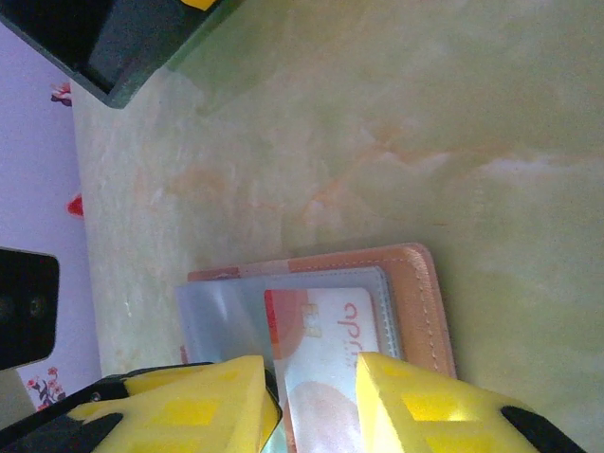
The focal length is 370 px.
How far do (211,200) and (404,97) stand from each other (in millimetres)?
123

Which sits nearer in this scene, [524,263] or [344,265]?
[524,263]

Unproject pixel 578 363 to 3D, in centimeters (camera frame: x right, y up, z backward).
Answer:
(5.7, -2.8, -7.4)

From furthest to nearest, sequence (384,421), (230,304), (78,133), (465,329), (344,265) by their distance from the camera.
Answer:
(78,133) > (230,304) > (344,265) > (465,329) > (384,421)

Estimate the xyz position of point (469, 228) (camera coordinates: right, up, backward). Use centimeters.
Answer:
(4.1, -0.1, -9.0)

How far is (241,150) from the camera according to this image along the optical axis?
16.8 cm

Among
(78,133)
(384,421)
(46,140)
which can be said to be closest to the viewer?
(384,421)

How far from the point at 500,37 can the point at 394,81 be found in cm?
2.8

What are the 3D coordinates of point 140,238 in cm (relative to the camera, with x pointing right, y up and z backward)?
(-13.1, -1.0, -30.0)

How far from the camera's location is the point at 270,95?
0.147 meters

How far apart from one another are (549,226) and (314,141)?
7.8 cm

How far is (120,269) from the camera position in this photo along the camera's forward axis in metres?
0.359

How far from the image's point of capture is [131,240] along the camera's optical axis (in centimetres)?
32.3

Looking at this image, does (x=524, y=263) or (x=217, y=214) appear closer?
(x=524, y=263)

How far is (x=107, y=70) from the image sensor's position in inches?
7.48

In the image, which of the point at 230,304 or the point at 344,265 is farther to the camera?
the point at 230,304

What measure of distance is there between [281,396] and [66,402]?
84 millimetres

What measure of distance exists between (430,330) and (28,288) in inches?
5.78

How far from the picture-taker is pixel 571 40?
0.071 m

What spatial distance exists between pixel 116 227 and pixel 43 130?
0.320 m

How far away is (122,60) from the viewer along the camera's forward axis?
17.7 cm

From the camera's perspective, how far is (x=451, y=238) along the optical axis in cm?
9.3

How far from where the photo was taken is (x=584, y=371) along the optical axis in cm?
7.4
